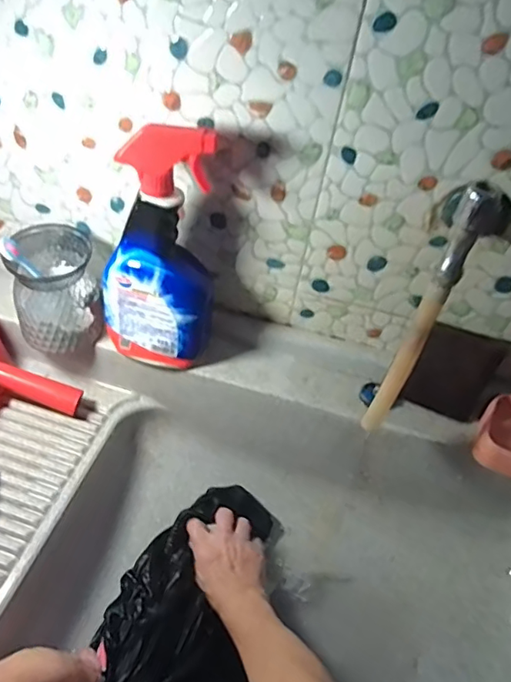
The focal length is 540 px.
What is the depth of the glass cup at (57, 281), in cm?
66.0
